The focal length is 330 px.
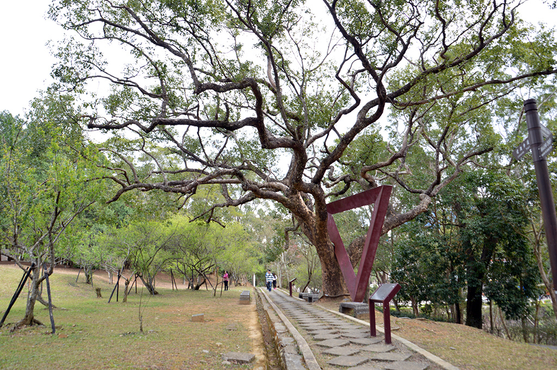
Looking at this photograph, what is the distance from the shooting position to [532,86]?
398 inches

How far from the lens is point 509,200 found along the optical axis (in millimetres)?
11422

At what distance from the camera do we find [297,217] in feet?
40.3

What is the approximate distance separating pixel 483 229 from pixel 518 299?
2.64m

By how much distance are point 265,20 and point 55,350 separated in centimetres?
810

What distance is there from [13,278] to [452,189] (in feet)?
77.9

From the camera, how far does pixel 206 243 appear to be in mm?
19922

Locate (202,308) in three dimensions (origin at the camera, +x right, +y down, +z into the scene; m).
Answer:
(-3.19, 5.15, 13.65)

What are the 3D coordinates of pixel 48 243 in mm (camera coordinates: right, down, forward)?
(-5429, 1375, 7727)

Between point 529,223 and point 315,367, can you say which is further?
point 529,223

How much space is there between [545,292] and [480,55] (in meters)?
9.48

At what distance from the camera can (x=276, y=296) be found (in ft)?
63.6

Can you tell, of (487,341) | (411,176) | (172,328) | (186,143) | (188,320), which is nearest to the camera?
(487,341)

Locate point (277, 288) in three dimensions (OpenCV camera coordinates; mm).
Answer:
(-86, 10881, 34438)

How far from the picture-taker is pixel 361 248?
12945 mm

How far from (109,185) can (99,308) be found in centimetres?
479

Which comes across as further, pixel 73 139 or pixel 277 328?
pixel 73 139

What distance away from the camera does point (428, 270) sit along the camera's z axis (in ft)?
45.7

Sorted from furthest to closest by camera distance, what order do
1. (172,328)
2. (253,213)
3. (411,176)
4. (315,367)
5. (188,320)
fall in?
(253,213)
(411,176)
(188,320)
(172,328)
(315,367)

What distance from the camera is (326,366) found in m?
4.20

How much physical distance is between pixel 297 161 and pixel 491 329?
11.8 meters

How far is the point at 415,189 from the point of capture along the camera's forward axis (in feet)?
46.2
